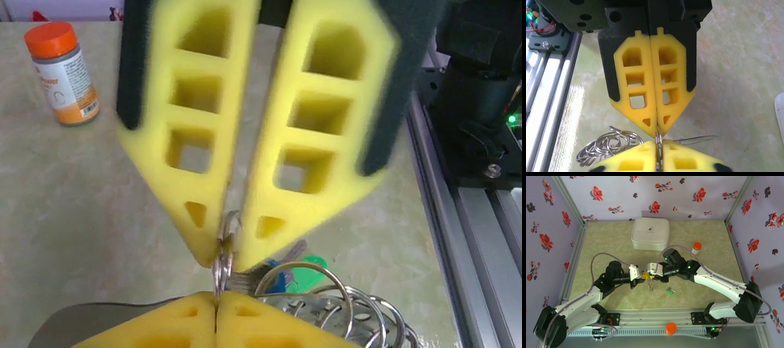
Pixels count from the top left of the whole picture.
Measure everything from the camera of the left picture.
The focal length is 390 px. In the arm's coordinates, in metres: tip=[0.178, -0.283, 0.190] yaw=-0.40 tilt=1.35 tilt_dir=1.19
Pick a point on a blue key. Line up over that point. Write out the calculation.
Blue key: at (279, 282)
Where the gripper would land: (215, 288)
Gap right in the picture ≈ 0.028 m
Gap up in the picture ≈ 0.102 m
Picture right, in the arm's axes = (cos(yaw), sin(yaw)) = (cos(-0.40), sin(-0.40)) = (0.921, -0.389)
Picture up, in the arm's axes = (-sin(yaw), cos(yaw)) = (0.389, 0.921)
Move = gap right × picture right + gap up × picture up = 0.028 × (0.921, -0.389) + 0.102 × (0.389, 0.921) = (0.065, 0.083) m
Target = tip + move = (0.178, -0.283) + (0.065, 0.083) = (0.243, -0.200) m
Length of the move = √(0.065² + 0.083²) = 0.105 m
Already lined up (within 0.02 m)? 0.105 ≥ 0.02, so no
